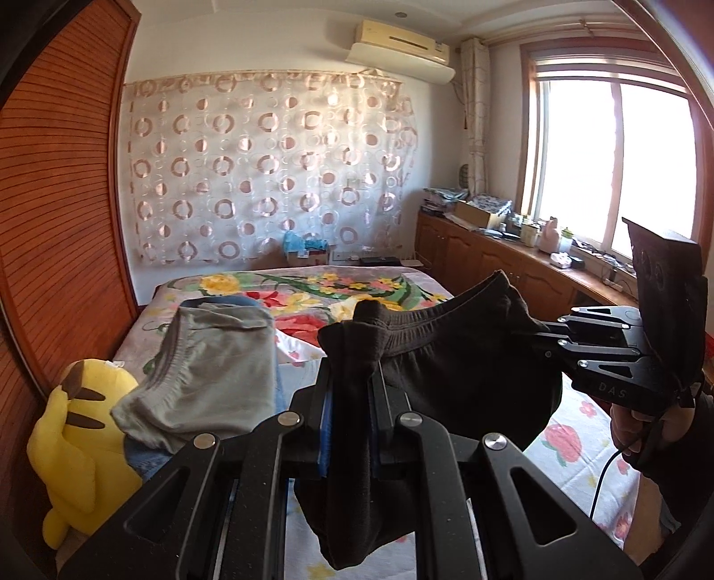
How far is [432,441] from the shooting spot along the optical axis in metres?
0.06

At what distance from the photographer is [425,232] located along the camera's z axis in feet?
6.88

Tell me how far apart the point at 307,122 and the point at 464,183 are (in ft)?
4.30

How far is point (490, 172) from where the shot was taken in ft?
5.79

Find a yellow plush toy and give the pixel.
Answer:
(80,446)

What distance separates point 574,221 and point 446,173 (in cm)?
113.8

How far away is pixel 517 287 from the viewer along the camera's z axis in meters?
1.37

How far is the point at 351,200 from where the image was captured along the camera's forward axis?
1939 mm

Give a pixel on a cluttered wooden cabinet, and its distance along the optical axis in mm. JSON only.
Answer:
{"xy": [482, 254], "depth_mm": 1594}

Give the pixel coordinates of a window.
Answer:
(603, 165)

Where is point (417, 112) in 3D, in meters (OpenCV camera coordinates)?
(0.524, -1.477, 1.745)

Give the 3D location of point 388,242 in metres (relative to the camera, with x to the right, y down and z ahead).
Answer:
(0.302, -0.464, 2.146)

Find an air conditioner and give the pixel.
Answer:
(402, 49)

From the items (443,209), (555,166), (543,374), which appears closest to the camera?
(543,374)

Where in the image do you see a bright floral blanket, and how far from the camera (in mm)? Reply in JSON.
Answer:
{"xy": [313, 290], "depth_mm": 1207}

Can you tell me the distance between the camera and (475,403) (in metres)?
0.14

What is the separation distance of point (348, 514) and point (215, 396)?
17.9 cm

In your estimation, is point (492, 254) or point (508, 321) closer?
point (508, 321)

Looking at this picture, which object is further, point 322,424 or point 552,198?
point 552,198

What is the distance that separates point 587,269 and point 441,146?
4.824 ft

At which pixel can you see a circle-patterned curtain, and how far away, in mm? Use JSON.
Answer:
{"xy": [268, 165], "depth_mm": 1654}

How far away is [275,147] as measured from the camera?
1610mm

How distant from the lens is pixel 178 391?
8.18 inches
